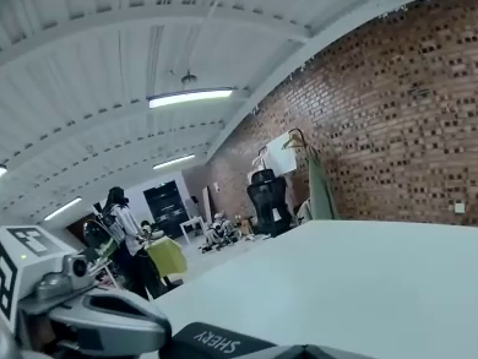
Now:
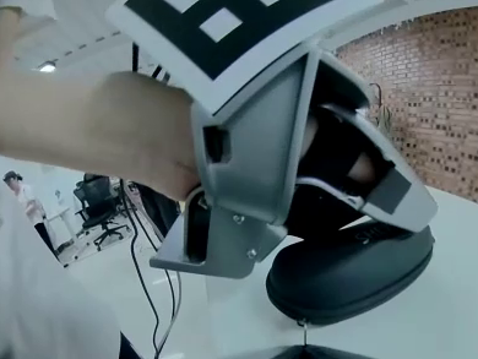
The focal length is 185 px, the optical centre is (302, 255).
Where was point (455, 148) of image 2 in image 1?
[383, 161]
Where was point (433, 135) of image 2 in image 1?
[360, 156]
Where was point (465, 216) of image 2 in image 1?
[363, 243]
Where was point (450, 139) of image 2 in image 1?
[376, 154]
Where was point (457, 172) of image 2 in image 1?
[393, 181]
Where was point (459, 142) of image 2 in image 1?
[385, 154]
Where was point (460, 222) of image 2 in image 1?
[354, 254]
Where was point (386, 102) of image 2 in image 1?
[311, 141]
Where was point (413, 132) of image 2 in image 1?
[343, 160]
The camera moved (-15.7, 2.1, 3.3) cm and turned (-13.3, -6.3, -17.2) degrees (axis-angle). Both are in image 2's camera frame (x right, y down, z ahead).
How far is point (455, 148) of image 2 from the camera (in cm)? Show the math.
Same point in image 1: (383, 161)
Lens distortion: too large to triangulate
Depth by eye: about 138.5 cm
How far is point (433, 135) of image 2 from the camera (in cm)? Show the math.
Same point in image 1: (360, 156)
Lens distortion: too large to triangulate
Depth by eye: about 152.7 cm
